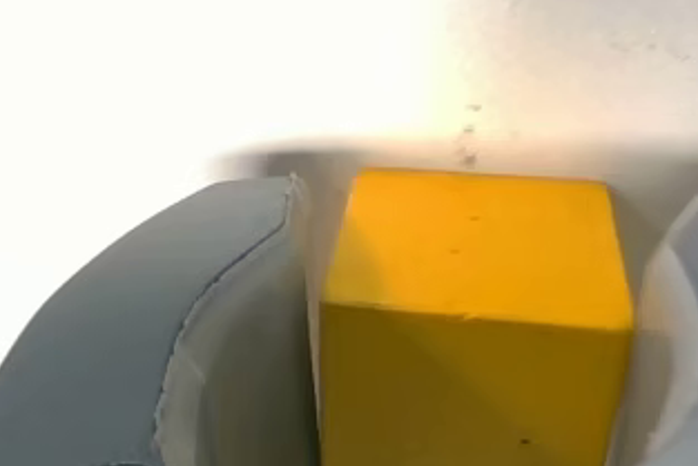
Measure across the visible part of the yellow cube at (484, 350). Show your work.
Actual span ~ 3.9 cm
Opposite edges: (320, 340), (627, 359)
Span in the image = sqrt((627 - 320)**2 + (359 - 340)**2) = 308 px
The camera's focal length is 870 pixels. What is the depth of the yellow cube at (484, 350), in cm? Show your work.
Depth = focal length * actual span / span in the image = 870 * 3.9 / 308 = 11.0 cm
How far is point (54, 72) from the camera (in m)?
0.146
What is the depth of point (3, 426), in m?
0.083
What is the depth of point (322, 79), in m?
0.138
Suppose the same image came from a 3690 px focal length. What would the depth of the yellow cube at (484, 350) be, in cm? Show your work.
Depth = focal length * actual span / span in the image = 3690 * 3.9 / 308 = 46.7 cm
